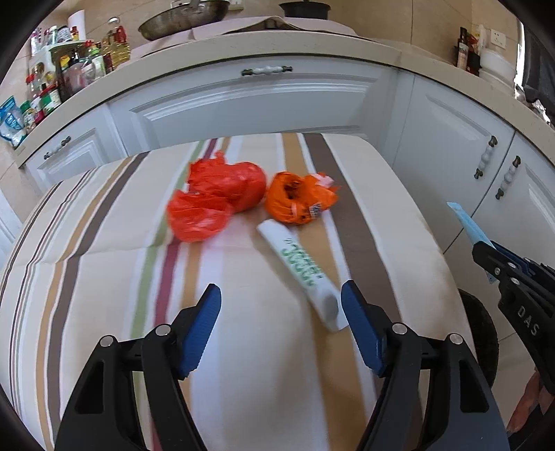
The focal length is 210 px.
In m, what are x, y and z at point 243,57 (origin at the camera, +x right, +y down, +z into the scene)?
(-0.081, -0.386, 0.346)

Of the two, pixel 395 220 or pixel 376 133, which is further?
pixel 376 133

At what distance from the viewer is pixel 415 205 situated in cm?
18.9

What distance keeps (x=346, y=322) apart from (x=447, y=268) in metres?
0.109

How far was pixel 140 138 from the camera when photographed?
41.4 centimetres

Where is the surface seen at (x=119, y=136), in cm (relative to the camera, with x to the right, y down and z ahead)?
(-40.5, -24.3, 37.9)

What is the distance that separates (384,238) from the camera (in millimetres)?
162

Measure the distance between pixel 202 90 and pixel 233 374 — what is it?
0.518 metres

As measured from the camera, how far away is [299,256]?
0.459 ft

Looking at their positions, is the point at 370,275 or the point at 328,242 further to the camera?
the point at 328,242

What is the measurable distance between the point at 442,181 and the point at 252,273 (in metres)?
0.588

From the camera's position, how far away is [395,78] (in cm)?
44.9

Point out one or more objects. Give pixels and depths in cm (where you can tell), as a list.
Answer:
- sachet [468, 222]
- orange wrapper [298, 201]: 15.7 cm
- red plastic bag [215, 198]: 14.7 cm
- striped tablecloth [104, 278]: 14.0 cm
- bin [479, 333]
- white tube [302, 271]: 13.3 cm

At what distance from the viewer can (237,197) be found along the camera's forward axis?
0.162 metres

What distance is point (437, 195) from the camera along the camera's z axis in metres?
0.486

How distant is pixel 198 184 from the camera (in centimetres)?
15.0

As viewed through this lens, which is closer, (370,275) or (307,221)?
(370,275)

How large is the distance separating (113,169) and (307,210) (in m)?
0.346
